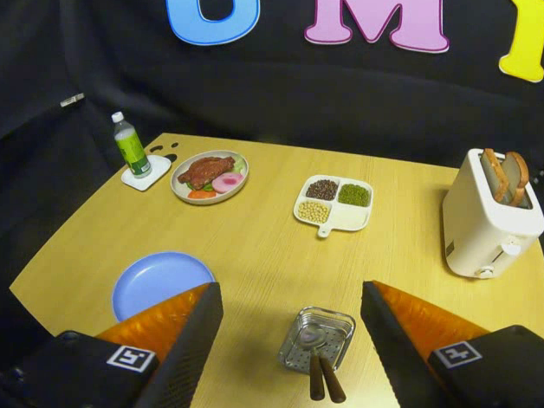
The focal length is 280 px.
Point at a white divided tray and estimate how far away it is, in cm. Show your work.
Location: (336, 204)
Edge pixels: (295, 200), (370, 214)
Size in the image = √((370 - 295)² + (214 - 200)²) = 76 px
True size ≈ 16.4 cm
Depth = focal length × true size / size in the image = 280 × 16.4 / 76 = 60.4 cm
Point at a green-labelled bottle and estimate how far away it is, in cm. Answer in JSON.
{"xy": [132, 146], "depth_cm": 67.4}
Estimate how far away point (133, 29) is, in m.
0.689
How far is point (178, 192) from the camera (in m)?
0.655
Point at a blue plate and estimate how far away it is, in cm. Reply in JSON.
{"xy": [154, 280], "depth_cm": 45.1}
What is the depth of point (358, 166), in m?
0.730
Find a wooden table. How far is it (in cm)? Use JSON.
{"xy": [269, 265], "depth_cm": 48.8}
